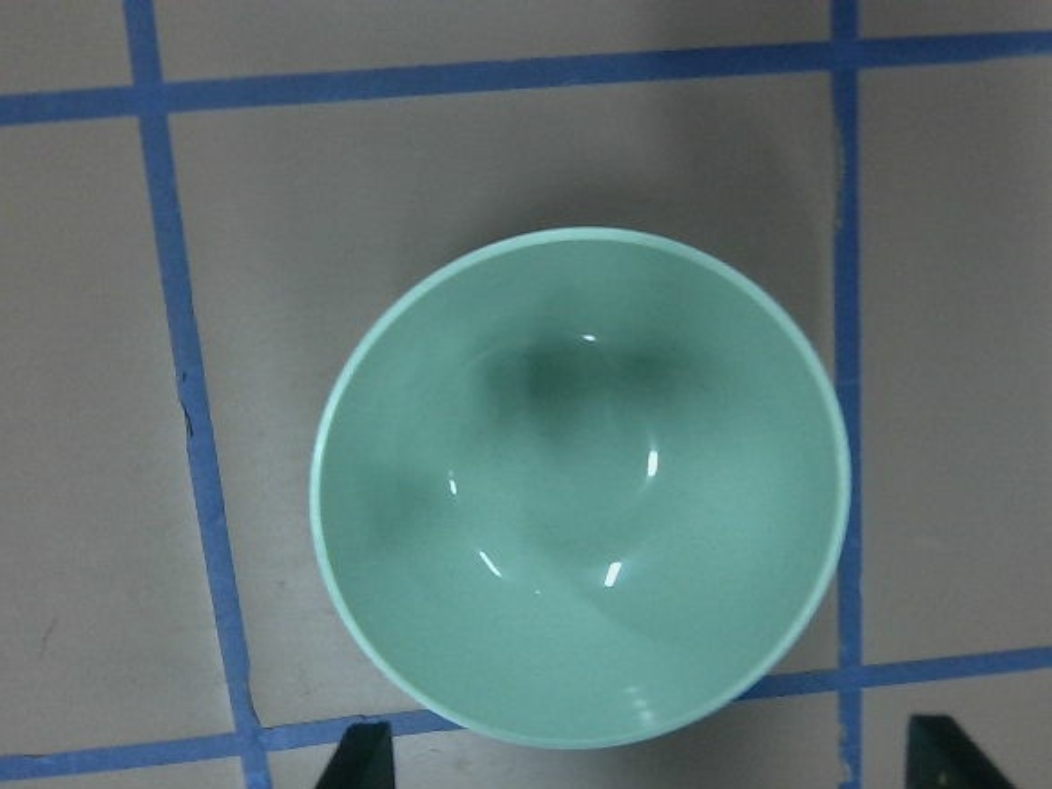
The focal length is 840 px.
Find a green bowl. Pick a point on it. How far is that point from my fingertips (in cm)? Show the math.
Where the fingertips would meet: at (644, 738), depth ≈ 16.0 cm
Green bowl: at (580, 465), depth ≈ 30.7 cm
Ahead = object depth − fingertip depth = 30.7 − 16.0 = 14.7 cm
Right of the fingertips ≈ -1.2 cm
Down from the fingertips ≈ -4.7 cm
Total distance = √(ahead² + right² + down²) = √(14.7² + (-1.2)² + (-4.7)²) = 15.5 cm
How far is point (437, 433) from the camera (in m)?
0.292
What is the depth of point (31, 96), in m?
0.283
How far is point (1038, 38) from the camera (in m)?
0.300
